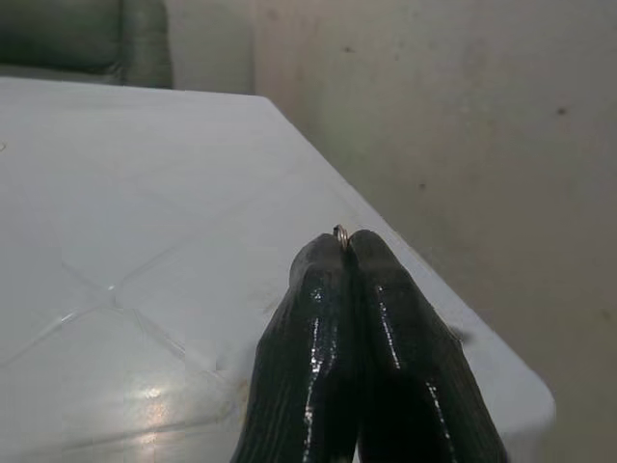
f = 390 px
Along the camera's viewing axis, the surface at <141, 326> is 20.0 cm out.
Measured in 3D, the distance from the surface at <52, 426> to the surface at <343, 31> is 97.0 cm.
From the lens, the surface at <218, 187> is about 38.3 cm away.
